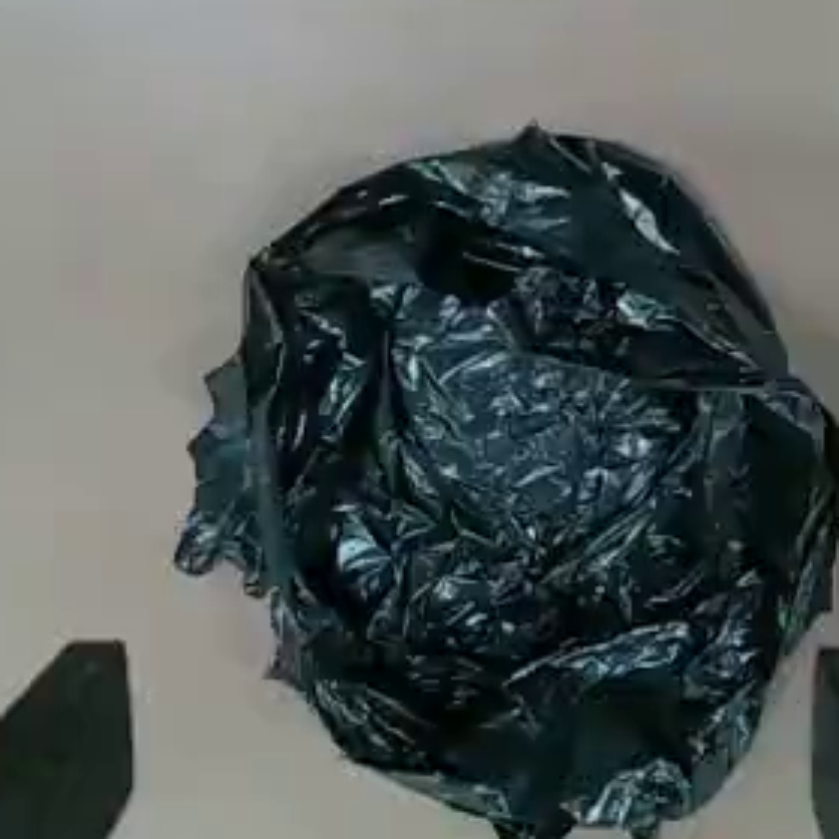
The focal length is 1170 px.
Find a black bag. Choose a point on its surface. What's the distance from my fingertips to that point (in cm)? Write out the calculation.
Where the fingertips would meet: pixel (478, 666), depth ≈ 15.6 cm
Black bag: pixel (524, 479), depth ≈ 64.5 cm
Forward = object depth - fingertip depth = 64.5 - 15.6 = 48.9 cm
Right of the fingertips ≈ 0.0 cm
Down from the fingertips ≈ 5.5 cm
Straight-line distance = √(forward² + right² + down²) = √(48.9² + 0.0² + 5.5²) = 49.2 cm
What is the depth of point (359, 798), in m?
0.696
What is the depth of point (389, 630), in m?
0.660
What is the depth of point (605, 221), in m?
0.537
